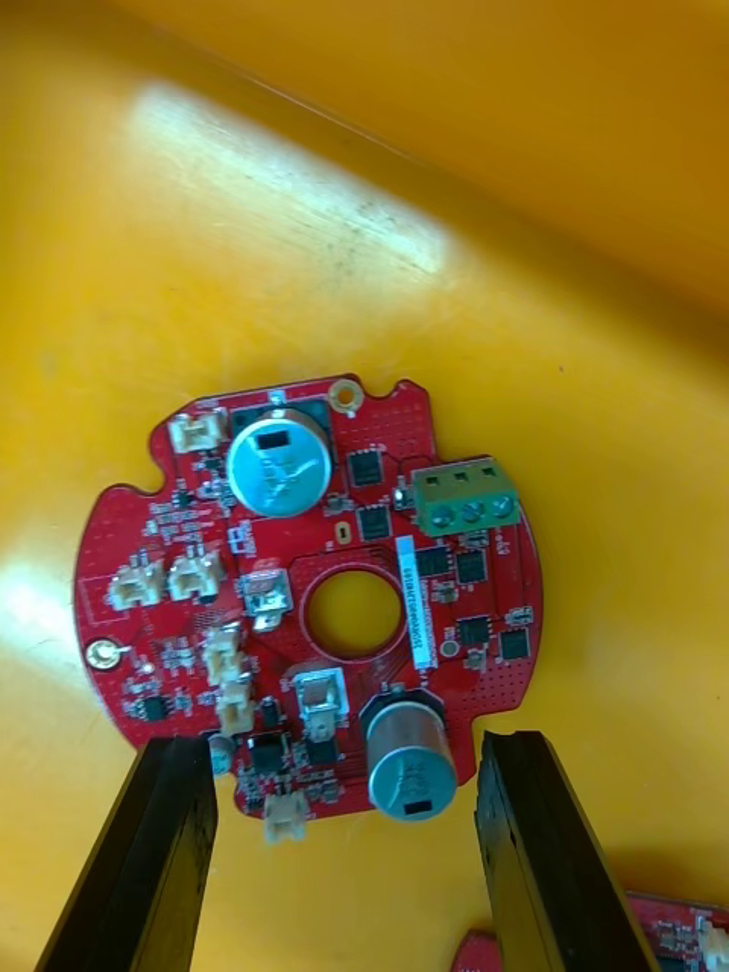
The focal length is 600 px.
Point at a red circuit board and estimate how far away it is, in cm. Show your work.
Location: (166, 649)
Edges: (80, 637), (538, 562)
Span in pixels = √((538 - 80)² + (637 - 562)²) = 464 px
Actual span ≈ 9.2 cm
Distance = focal length · actual span / span in pixels = 600 · 9.2 / 464 = 11.9 cm
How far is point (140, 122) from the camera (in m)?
0.108
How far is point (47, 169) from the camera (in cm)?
11.2
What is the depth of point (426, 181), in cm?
10.6
